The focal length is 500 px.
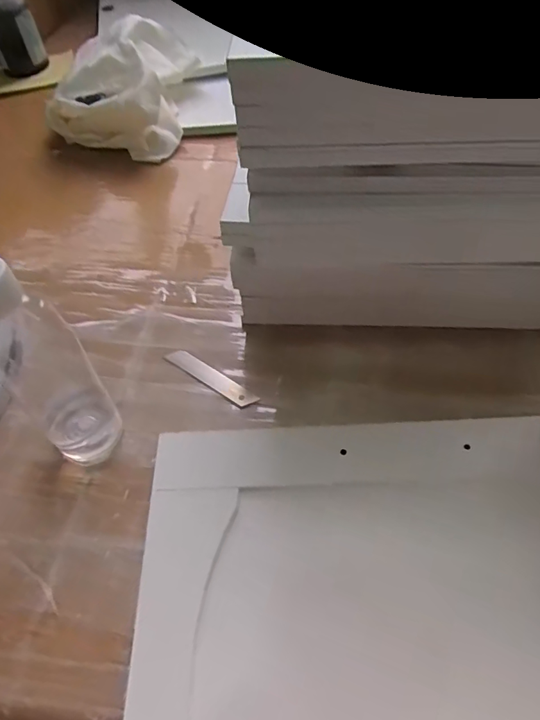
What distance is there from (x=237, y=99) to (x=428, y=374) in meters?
0.282

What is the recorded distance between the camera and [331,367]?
0.452 m

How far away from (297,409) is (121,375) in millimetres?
165

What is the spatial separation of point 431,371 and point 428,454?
9.1 cm

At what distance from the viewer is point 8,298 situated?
293 millimetres

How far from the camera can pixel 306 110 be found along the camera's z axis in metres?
0.310

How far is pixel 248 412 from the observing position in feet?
1.425

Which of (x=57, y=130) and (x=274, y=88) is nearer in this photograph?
(x=274, y=88)

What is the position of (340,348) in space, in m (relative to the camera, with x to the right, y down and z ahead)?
(0.064, -0.011, 0.458)

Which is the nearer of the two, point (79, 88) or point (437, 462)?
point (437, 462)

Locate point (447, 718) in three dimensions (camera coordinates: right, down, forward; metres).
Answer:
(0.099, 0.201, 0.281)

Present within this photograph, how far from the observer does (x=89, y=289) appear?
536mm

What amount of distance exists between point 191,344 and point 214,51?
4.279 feet

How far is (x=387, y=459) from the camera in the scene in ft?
1.279

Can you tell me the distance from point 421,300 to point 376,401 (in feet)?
0.360

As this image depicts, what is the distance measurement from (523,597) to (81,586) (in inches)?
11.80

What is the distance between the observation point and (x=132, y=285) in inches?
21.29

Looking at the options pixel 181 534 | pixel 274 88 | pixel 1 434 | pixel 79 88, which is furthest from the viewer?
pixel 79 88

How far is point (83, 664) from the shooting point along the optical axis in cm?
32.9

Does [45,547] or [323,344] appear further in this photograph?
[323,344]

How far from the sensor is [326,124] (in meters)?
0.324

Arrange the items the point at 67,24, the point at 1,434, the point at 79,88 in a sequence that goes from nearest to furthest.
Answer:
1. the point at 1,434
2. the point at 79,88
3. the point at 67,24

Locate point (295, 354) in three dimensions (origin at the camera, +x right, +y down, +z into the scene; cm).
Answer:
(2.4, -0.5, 45.7)
